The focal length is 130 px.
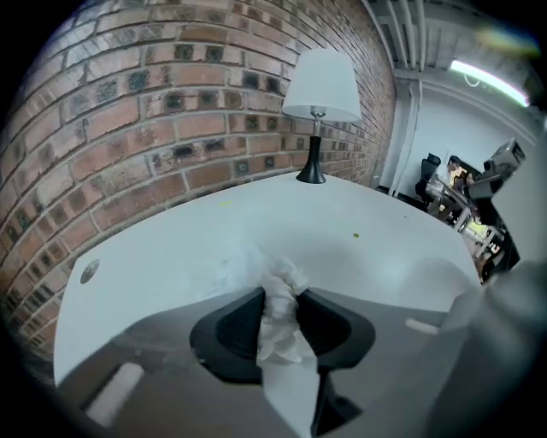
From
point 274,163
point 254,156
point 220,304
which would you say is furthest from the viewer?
point 274,163

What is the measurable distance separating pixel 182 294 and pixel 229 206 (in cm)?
18.3

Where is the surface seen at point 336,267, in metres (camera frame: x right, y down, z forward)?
(0.070, 0.052, 0.141)

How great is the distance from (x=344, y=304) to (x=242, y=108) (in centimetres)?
41.7

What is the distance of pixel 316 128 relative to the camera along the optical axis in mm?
313

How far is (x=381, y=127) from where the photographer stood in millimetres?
1115

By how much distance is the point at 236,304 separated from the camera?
75mm

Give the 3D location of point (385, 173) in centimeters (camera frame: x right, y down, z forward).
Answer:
(232.5, -107.6, 218.3)

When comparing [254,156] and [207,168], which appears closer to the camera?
[207,168]

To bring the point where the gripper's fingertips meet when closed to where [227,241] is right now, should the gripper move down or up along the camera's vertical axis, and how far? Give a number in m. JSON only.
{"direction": "up", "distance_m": 0.027}

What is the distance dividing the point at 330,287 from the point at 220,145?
14.20 inches

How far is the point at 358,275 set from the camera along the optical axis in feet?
0.426

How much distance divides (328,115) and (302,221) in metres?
0.317

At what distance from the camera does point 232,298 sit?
0.279 feet

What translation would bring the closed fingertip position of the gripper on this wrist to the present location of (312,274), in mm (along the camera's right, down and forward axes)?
(31, 3, 25)

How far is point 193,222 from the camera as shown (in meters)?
0.210

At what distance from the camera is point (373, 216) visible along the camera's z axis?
229 mm

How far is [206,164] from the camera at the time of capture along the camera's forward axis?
27.7cm

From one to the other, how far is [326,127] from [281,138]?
299 millimetres

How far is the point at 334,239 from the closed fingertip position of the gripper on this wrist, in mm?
107

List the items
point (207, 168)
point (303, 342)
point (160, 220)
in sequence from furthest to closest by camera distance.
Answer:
point (207, 168) > point (160, 220) > point (303, 342)

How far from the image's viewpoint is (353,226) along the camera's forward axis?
20.4cm

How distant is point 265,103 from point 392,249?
1.487 ft

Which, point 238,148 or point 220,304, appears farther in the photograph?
point 238,148

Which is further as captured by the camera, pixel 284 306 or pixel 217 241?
pixel 217 241

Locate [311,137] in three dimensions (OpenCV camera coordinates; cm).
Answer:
(9.9, -25.0, 32.7)

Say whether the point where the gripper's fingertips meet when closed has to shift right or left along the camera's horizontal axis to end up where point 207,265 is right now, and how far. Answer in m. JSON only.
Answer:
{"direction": "left", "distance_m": 0.092}
